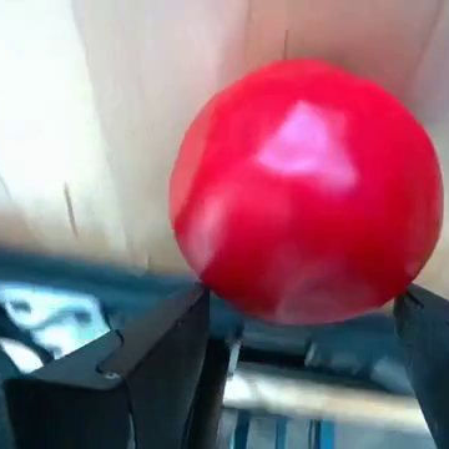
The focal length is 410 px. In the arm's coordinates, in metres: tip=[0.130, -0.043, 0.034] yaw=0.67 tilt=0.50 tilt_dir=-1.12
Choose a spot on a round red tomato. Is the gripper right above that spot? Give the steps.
Round red tomato: pixel (304, 187)
Where the gripper would land: (305, 299)
Error right in the image ~ -0.003 m
Error up in the image ~ 0.037 m
Image right, in the arm's axes = (cos(yaw), sin(yaw)) = (cos(0.67), sin(0.67)) = (0.784, 0.621)
Image up, in the arm's axes = (-sin(yaw), cos(yaw)) = (-0.621, 0.784)
Move = error right * image right + error up * image up = -0.003 * (0.784, 0.621) + 0.037 * (-0.621, 0.784) = (-0.025, 0.027) m
New position = tip + move = (0.130, -0.043) + (-0.025, 0.027) = (0.105, -0.016) m
Distance to move = sqrt((-0.025)**2 + 0.027**2) = 0.037 m
Lined up (within 0.02 m)? 0.037 >= 0.02, so no
